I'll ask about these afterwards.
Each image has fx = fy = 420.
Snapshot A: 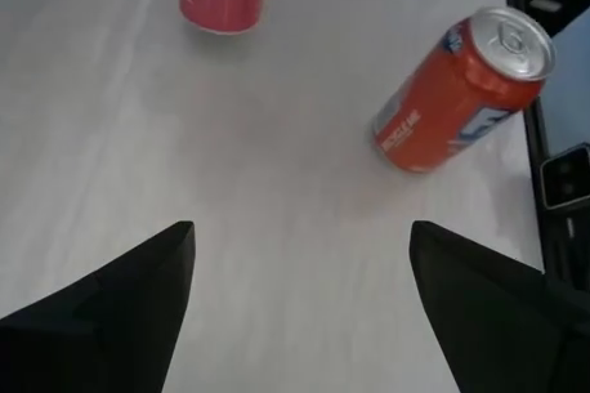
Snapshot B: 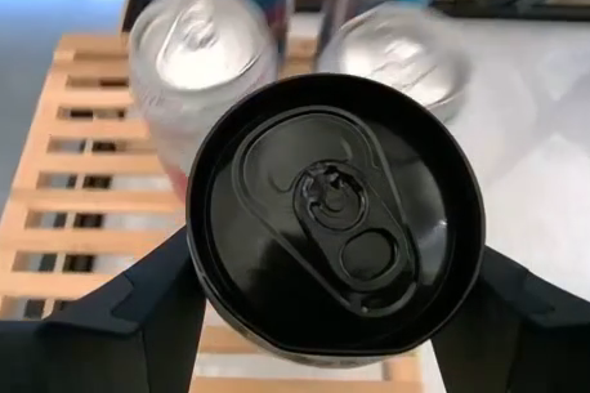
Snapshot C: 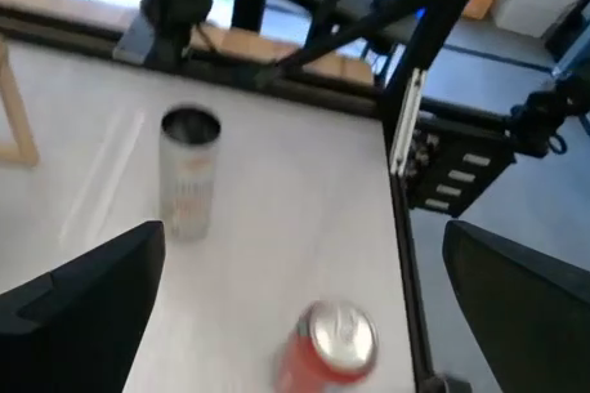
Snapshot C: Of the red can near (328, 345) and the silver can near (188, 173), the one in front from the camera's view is the red can.
